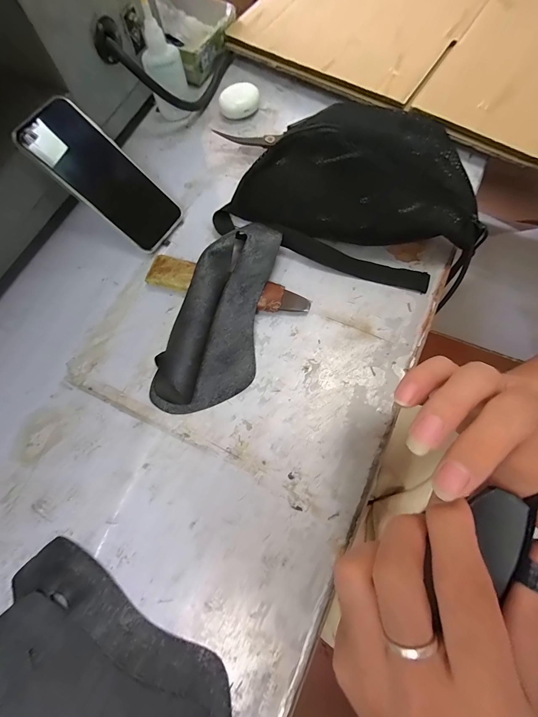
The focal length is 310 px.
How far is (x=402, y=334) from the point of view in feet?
1.120

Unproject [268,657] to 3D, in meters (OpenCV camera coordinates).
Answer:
(-0.001, 0.255, 0.263)

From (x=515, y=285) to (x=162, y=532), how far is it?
97.2 cm

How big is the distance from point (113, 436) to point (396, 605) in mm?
286

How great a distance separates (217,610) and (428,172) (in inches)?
18.03

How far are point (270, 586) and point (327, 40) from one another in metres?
0.694

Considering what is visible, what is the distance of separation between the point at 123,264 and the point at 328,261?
0.249 metres

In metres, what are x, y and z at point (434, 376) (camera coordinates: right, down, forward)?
(0.097, 0.011, 0.181)

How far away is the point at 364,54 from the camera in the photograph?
0.435 m

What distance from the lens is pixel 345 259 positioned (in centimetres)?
36.5

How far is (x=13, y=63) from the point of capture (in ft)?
1.031

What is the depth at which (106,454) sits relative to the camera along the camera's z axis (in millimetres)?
314

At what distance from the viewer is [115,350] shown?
1.140ft

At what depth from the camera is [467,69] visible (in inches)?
16.70

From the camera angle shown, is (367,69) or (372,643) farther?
(367,69)

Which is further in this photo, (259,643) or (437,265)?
(437,265)

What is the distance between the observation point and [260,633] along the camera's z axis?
0.879ft

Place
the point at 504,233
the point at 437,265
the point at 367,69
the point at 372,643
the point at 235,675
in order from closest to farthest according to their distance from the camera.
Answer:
the point at 372,643 < the point at 235,675 < the point at 437,265 < the point at 367,69 < the point at 504,233

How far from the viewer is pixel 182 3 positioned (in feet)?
1.569

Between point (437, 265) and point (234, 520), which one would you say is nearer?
point (234, 520)

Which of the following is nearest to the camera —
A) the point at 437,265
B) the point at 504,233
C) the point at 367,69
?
the point at 437,265

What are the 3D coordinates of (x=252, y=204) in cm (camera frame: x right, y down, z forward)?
(-2.1, -19.1, 38.3)

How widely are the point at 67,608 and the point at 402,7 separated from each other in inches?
34.40
